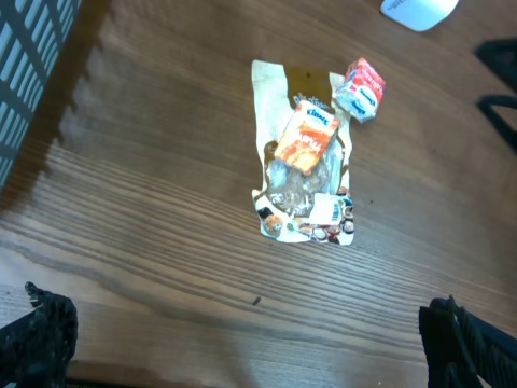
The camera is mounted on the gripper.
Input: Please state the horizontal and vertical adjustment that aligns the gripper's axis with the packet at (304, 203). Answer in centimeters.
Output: The alignment correction needed for the packet at (304, 203) in the gripper frame is 6.6 cm to the right and 12.8 cm down.
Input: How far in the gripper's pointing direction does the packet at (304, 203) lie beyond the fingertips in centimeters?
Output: Counting only the direction the gripper points, the packet at (304, 203) is ahead of the jaw tips by 31.4 cm.
